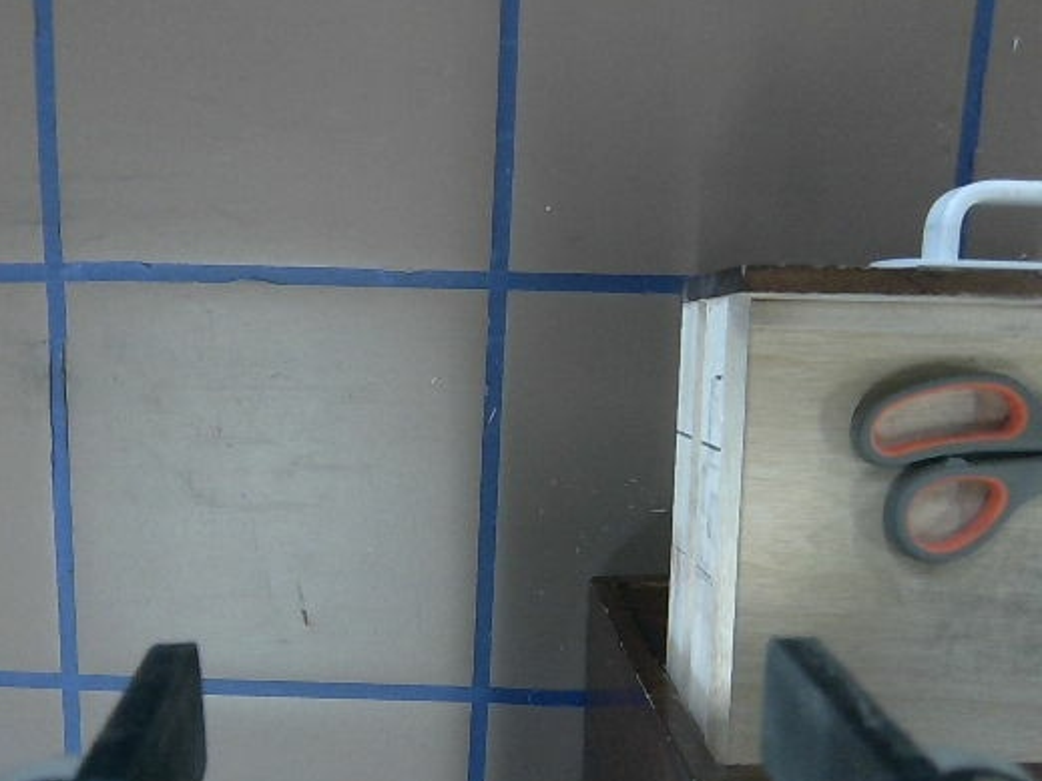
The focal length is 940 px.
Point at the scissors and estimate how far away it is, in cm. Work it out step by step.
Pixel: (964, 434)
Edge pixels: (937, 375), (970, 551)
Apparent size = √((970 - 937)² + (551 - 375)²) = 179 px
Real size ≈ 7.5 cm
Depth = focal length × real size / apparent size = 940 × 7.5 / 179 = 39.4 cm
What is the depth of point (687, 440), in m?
0.401
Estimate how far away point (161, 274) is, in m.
0.503
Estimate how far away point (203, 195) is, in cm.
49.6
